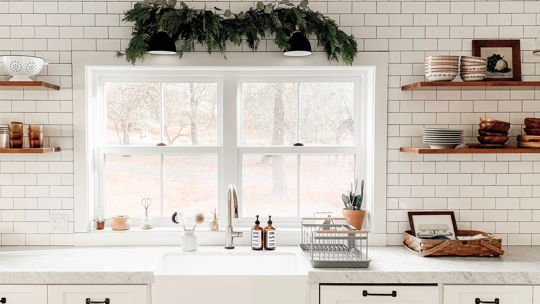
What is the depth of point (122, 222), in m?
2.83
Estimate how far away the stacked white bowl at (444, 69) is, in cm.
248.4
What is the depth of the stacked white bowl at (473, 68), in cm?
249.2
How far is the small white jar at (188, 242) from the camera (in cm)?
266.4
